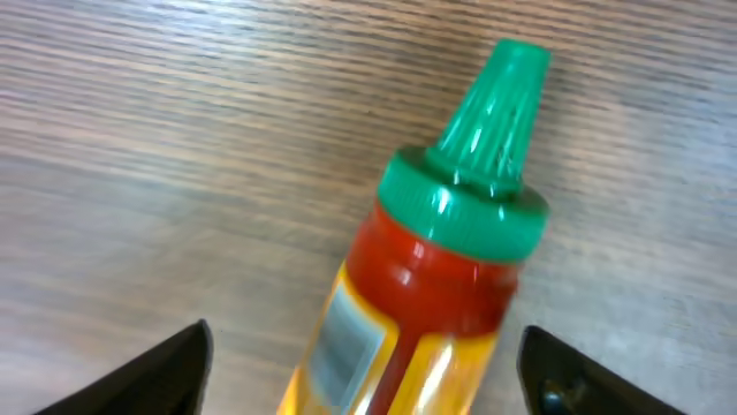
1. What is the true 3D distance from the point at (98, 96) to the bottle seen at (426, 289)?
Approximately 11.9 cm.
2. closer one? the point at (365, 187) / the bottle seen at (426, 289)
Looks like the bottle seen at (426, 289).
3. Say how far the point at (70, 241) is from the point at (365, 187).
Close to 12.5 cm.
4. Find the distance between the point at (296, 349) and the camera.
Close to 15.8 cm.
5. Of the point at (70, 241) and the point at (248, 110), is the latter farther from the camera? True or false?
False
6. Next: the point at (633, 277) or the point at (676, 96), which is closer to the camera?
The point at (676, 96), I think.
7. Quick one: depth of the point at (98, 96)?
Maybe 11.9 cm.
